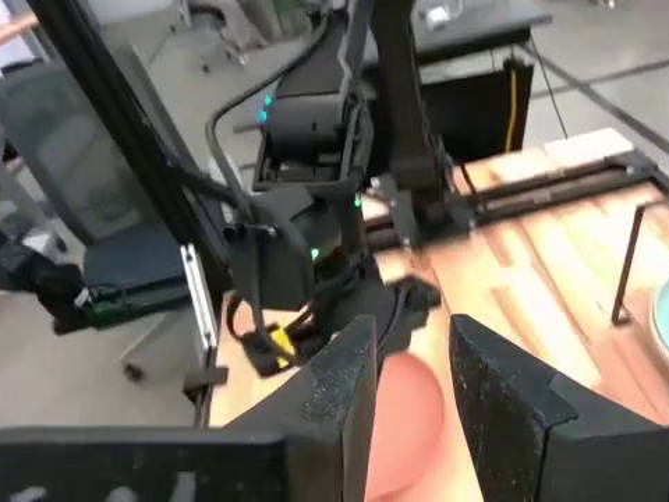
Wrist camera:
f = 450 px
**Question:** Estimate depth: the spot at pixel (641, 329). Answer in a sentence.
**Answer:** The depth is 517 millimetres.

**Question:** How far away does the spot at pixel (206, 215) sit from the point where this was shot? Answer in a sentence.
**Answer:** That's 732 millimetres.

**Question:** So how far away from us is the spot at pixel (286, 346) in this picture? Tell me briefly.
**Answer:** 360 millimetres, roughly.

